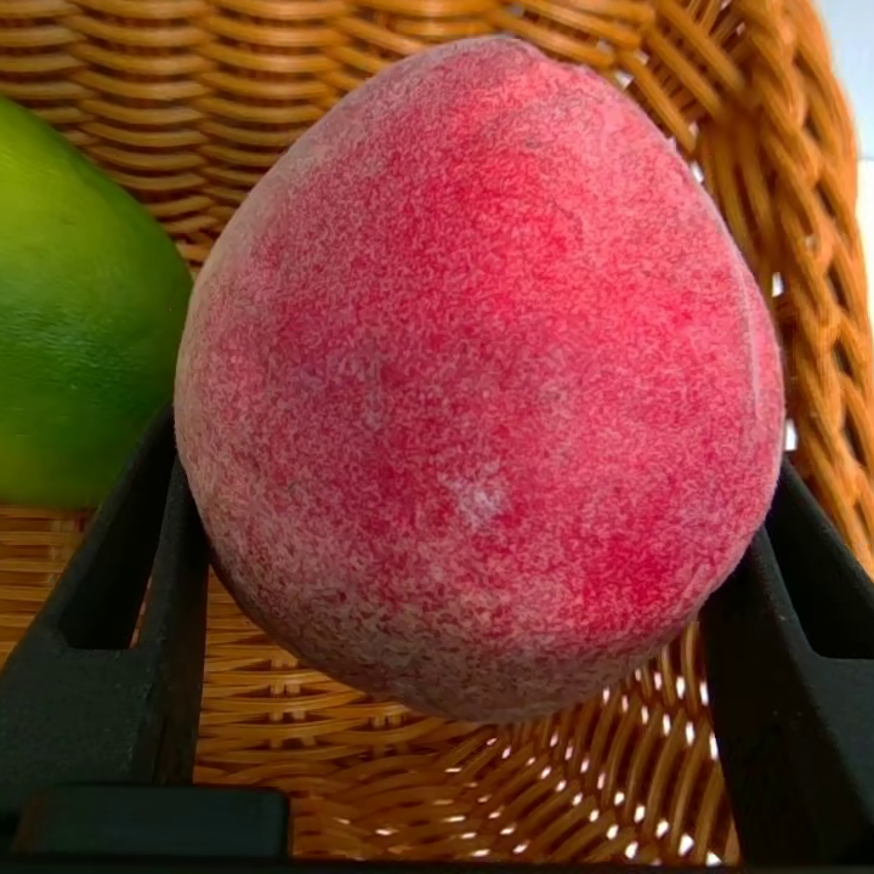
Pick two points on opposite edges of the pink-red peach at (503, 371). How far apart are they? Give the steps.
True size ~ 6.8 cm
Edge pixels: (247, 613), (699, 187)
Size in pixels = sqrt((699 - 247)**2 + (613 - 187)**2) = 621 px
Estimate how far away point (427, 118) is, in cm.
7.8
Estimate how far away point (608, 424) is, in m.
0.073
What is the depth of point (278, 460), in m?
0.079
